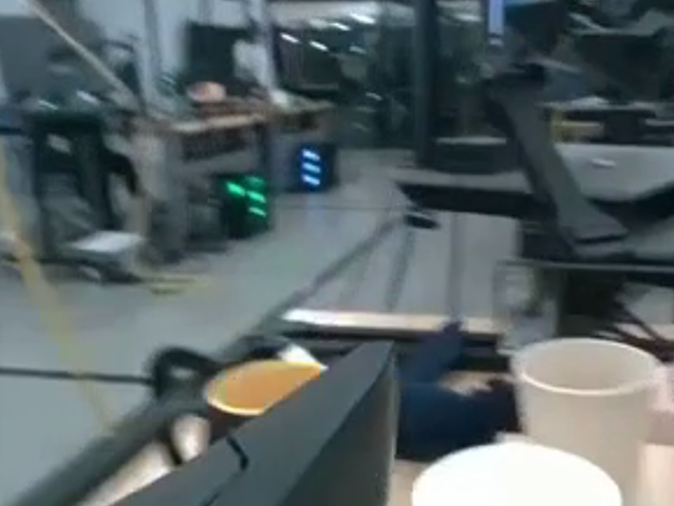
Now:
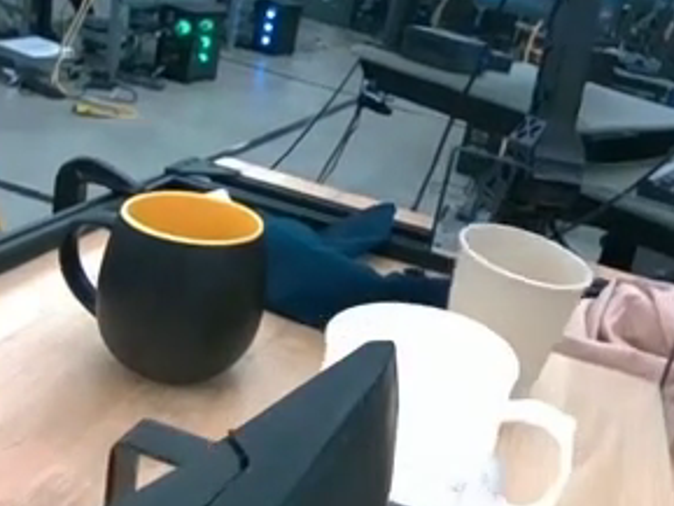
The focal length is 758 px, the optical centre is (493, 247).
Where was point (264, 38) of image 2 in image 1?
[309, 178]
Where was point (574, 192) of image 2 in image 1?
[629, 262]
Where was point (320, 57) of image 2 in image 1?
[364, 181]
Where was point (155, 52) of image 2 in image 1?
[214, 218]
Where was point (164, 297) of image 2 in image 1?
hidden
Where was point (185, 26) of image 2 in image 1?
[235, 188]
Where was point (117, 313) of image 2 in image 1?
hidden
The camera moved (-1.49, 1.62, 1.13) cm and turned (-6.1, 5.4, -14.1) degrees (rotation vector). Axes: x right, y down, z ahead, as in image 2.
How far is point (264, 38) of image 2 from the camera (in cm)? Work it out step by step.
Same point in image 1: (309, 178)
Lens distortion: small
Corrected for the turn = (309, 178) rotated by (6.1, -5.4, 14.1) degrees = (262, 39)
Parallax in x = 262 - 264 = -2 px, too small to triangulate
Estimated depth ≈ 549.9 cm
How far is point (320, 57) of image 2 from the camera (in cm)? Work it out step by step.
Same point in image 1: (364, 181)
Lens distortion: small
Corrected for the turn = (364, 181) rotated by (6.1, -5.4, 14.1) degrees = (318, 57)
Parallax in x = 318 - 320 = -2 px, too small to triangulate
Estimated depth ≈ 567.9 cm
